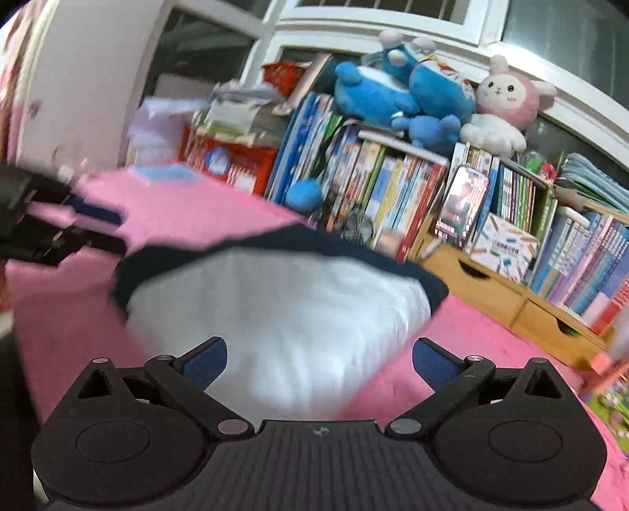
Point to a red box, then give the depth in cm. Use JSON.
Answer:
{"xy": [236, 165], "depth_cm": 68.9}

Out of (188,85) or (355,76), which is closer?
(355,76)

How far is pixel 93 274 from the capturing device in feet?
0.84

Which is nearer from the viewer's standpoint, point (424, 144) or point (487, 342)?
point (487, 342)

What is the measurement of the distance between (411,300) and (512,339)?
28.4 cm

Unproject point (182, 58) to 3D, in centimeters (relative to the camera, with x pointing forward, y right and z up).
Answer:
(61.4, -40.1, 61.8)

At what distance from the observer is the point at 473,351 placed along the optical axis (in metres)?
0.37

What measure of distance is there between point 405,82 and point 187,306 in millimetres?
616

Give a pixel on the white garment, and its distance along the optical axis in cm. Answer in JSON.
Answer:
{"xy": [283, 315], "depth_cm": 24.3}

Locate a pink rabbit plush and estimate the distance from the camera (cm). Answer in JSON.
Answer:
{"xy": [507, 98], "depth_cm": 44.8}

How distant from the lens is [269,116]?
1.977 ft

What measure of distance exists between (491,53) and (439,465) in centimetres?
82.5

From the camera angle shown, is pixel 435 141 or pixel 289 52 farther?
pixel 289 52

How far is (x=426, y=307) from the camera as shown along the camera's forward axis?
1.123 ft

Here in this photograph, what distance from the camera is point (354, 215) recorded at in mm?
632

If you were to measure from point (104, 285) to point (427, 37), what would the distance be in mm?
856

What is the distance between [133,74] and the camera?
51.0 cm

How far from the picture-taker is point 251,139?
561 millimetres

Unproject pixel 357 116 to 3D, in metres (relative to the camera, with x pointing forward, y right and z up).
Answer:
(0.575, 0.079, 0.338)

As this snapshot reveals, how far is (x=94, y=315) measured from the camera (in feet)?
0.70
